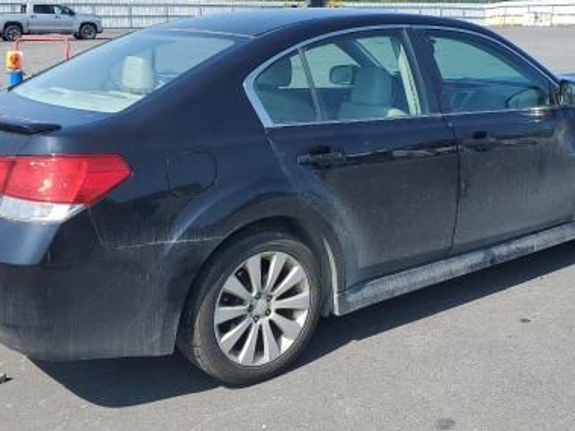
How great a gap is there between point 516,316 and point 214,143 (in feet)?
6.91

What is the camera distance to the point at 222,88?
3437 mm

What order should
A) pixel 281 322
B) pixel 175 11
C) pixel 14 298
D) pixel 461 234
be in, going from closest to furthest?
1. pixel 14 298
2. pixel 281 322
3. pixel 461 234
4. pixel 175 11

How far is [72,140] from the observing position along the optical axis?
10.0 feet

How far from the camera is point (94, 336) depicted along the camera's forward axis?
10.5 ft

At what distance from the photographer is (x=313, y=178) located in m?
3.59

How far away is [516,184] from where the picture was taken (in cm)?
451

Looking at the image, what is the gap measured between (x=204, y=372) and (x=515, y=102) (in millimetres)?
2473

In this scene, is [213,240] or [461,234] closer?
[213,240]

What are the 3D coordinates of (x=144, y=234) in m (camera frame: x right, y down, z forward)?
(-0.57, 0.08, 3.15)

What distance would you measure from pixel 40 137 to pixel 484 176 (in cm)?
242

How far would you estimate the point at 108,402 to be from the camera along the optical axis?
3516 millimetres

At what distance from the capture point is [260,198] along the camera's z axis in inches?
133

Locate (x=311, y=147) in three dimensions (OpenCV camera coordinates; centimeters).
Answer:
(11, -32, 361)

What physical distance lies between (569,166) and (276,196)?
232 cm

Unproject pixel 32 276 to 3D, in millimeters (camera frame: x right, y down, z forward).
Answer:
(-974, 234, 3011)

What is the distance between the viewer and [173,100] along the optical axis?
331 centimetres

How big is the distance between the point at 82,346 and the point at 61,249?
17.5 inches

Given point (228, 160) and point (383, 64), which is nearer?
point (228, 160)

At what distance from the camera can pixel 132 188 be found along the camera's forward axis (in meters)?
3.11

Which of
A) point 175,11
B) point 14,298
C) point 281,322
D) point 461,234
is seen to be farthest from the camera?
point 175,11

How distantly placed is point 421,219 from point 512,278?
1.24 m

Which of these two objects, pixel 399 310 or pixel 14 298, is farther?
pixel 399 310
